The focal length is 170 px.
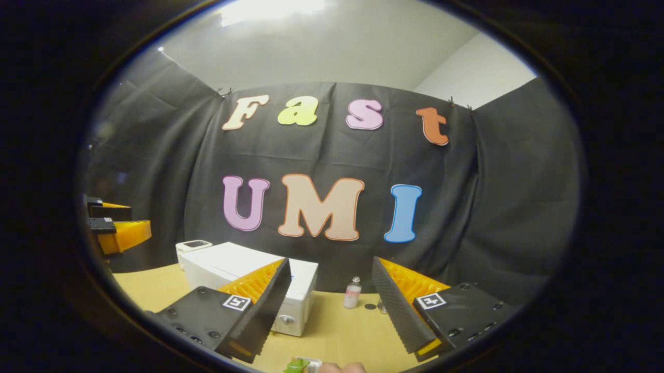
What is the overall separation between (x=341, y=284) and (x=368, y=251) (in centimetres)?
24.1

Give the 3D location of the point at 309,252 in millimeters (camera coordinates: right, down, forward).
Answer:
(-104, 321, 713)

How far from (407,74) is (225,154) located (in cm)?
211.6

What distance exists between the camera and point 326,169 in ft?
2.441

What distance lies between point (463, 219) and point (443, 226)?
0.497ft

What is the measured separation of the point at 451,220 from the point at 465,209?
0.399ft

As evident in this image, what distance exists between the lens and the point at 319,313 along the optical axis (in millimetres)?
504

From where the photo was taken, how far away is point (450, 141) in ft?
2.350

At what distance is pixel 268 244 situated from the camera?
718 mm

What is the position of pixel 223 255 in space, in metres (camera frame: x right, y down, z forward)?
(-0.428, 0.291, 0.505)

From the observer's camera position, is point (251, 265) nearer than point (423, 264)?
Yes

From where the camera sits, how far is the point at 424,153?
0.723 metres

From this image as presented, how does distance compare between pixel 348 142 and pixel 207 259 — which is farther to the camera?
pixel 348 142

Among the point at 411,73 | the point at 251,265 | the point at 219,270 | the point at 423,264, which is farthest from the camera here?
the point at 411,73

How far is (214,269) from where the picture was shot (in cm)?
37.9

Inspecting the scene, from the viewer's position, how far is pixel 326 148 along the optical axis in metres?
0.760

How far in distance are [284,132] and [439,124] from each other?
0.852m

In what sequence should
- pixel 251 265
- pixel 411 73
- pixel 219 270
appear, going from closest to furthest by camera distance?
pixel 219 270
pixel 251 265
pixel 411 73

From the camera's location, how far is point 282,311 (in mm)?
304

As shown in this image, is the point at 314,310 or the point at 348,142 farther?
the point at 348,142

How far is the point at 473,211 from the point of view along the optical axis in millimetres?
668

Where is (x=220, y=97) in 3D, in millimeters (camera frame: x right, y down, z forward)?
(-811, -769, 811)

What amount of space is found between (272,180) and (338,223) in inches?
15.01
